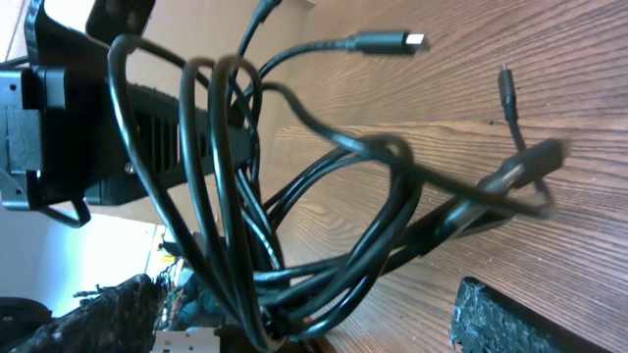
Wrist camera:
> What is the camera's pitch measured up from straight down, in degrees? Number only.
65
